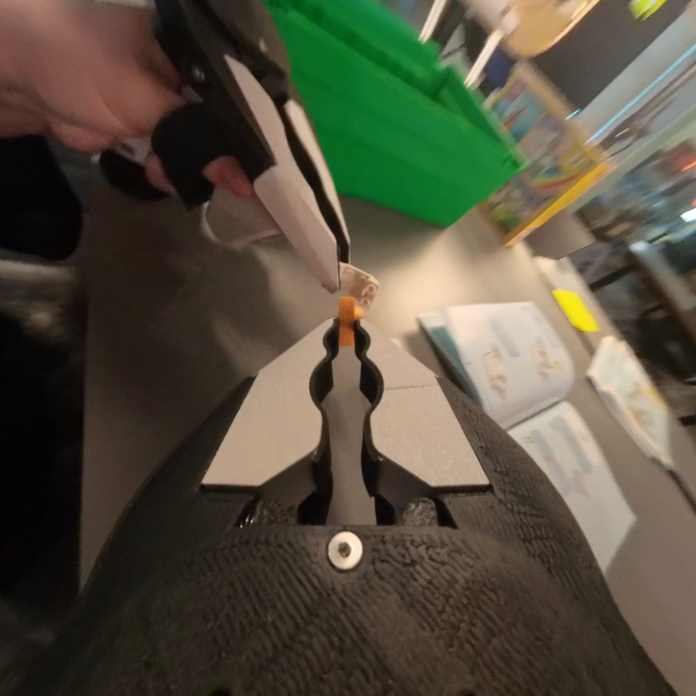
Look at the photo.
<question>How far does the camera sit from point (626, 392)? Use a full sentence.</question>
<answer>The range from the camera to point (626, 392) is 425mm.</answer>
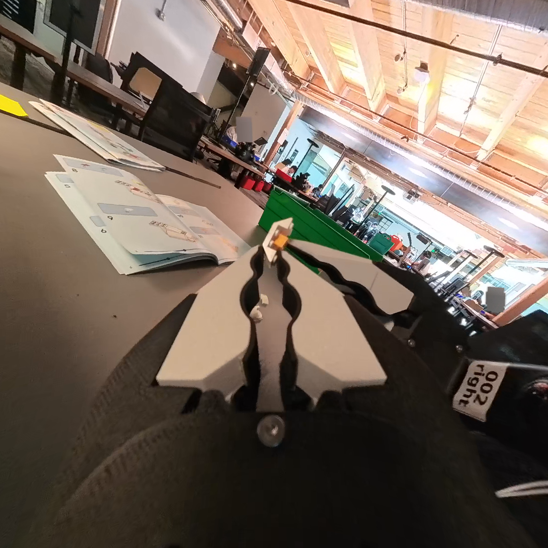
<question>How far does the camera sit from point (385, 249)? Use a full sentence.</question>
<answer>The range from the camera to point (385, 249) is 3854mm.</answer>
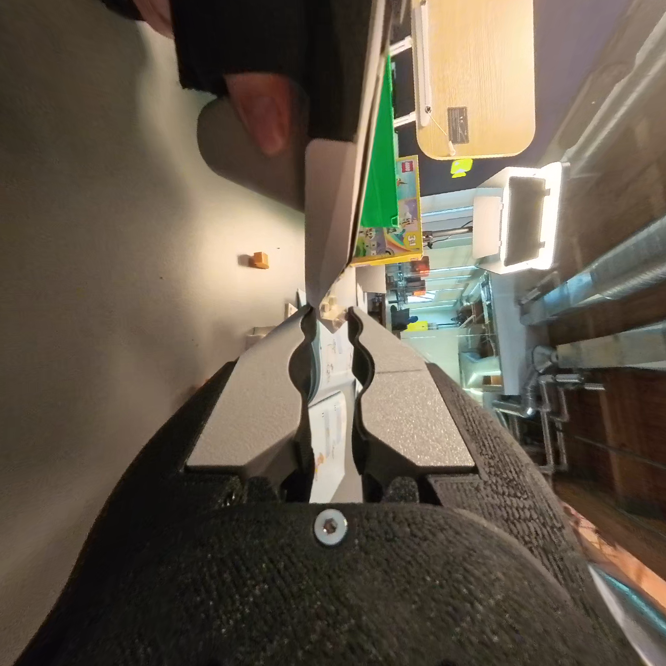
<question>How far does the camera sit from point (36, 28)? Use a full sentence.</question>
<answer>The range from the camera to point (36, 28) is 86mm.</answer>
